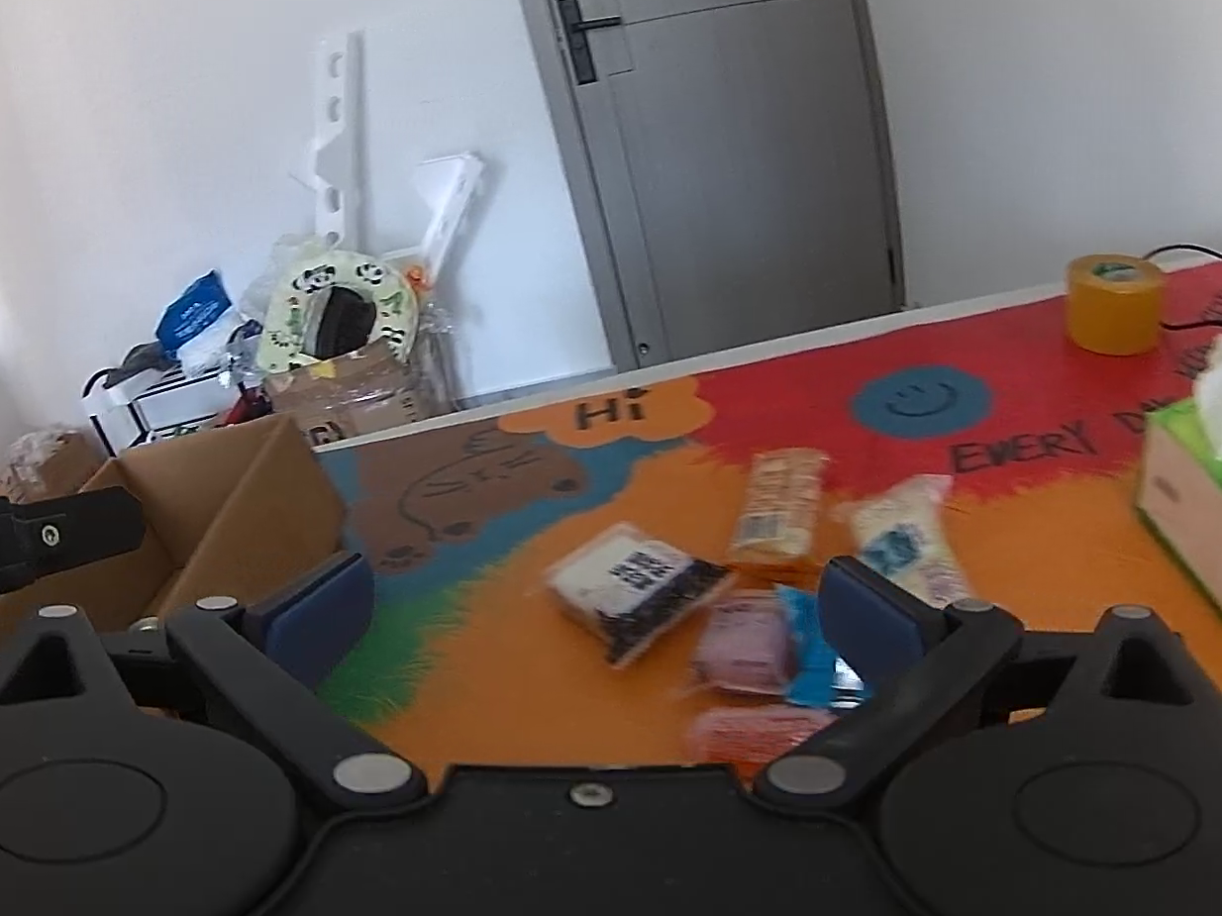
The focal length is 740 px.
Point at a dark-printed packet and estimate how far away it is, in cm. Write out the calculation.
Pixel: (636, 594)
Endpoints: (581, 622), (678, 550)
Size in pixels = √((678 − 581)² + (622 − 550)²) = 121 px
Real size ≈ 5.5 cm
Depth = focal length × real size ÷ size in pixels = 740 × 5.5 ÷ 121 = 33.6 cm
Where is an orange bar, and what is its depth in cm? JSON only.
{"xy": [784, 505], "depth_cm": 35.3}
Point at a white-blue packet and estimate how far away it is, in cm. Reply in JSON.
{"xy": [908, 540], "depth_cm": 29.5}
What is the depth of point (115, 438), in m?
2.012
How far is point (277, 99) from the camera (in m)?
1.743
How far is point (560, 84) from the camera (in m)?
1.754
